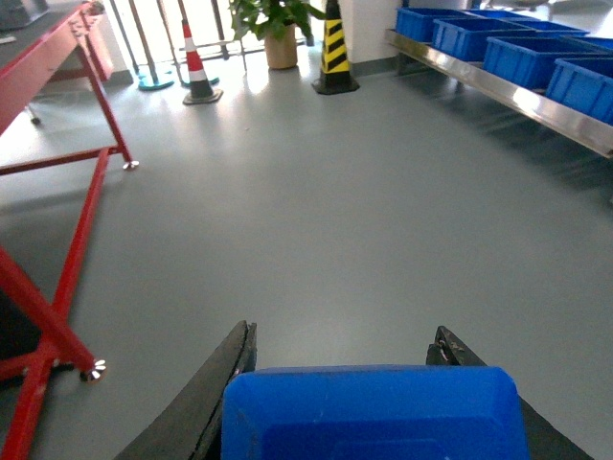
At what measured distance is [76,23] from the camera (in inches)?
69.74

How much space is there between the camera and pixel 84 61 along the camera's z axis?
1826mm

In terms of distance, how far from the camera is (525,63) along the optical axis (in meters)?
1.834

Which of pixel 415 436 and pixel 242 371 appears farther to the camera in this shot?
pixel 242 371

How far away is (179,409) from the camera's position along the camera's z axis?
0.069 metres

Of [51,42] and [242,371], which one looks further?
[51,42]

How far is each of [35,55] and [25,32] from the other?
318mm

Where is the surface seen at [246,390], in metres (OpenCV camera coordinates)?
(-0.011, 0.024, 0.061)

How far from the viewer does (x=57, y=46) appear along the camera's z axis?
150.3 centimetres

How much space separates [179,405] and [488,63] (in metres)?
2.411

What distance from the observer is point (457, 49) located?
88.80 inches

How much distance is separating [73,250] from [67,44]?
87.1cm

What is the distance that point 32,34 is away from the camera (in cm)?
145.5

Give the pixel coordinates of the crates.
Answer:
(535,52)

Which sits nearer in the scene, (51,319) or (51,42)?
(51,319)

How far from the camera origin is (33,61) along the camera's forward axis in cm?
126.2

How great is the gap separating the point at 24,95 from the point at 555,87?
6.672 ft

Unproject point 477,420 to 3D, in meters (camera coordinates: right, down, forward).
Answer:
(0.024, 0.027, 0.057)
